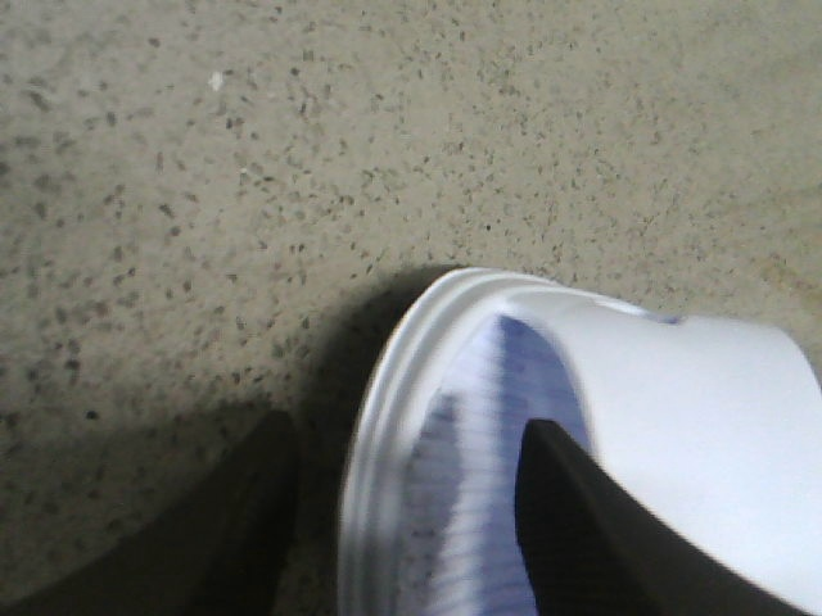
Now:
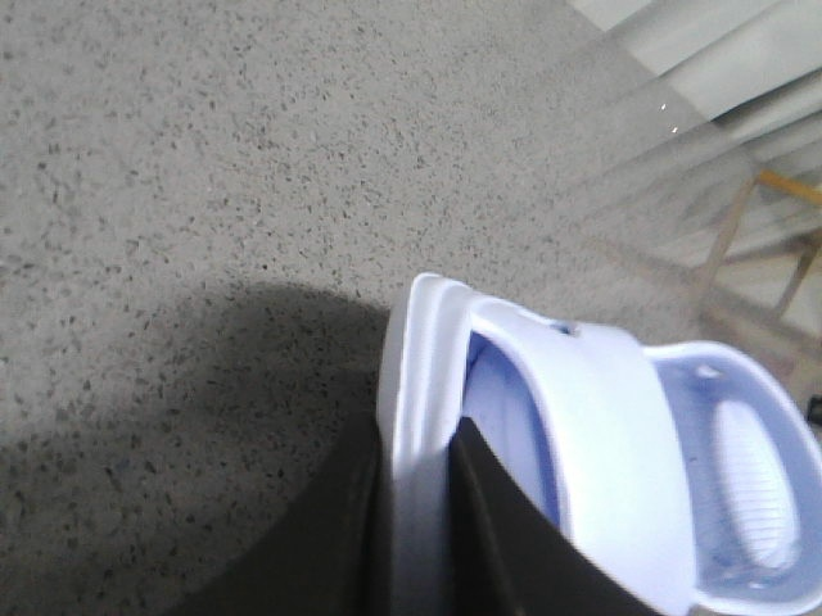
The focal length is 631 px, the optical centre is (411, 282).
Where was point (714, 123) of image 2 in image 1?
out of view
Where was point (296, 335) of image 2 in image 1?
hidden
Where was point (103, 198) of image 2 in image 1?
[345, 120]
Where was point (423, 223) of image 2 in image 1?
[650, 210]
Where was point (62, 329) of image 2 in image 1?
[288, 259]
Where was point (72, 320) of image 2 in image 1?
[299, 251]
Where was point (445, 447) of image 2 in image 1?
moved
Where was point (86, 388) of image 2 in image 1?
[303, 330]
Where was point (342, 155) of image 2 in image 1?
[579, 116]
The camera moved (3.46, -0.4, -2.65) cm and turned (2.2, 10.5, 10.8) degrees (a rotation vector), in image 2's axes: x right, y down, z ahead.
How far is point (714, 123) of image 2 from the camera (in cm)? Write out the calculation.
Match in image 1: out of view, so can't triangulate
Estimated depth ≈ 82.9 cm
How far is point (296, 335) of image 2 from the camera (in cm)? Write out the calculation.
Match in image 1: hidden, so can't triangulate
Estimated depth ≈ 20.8 cm
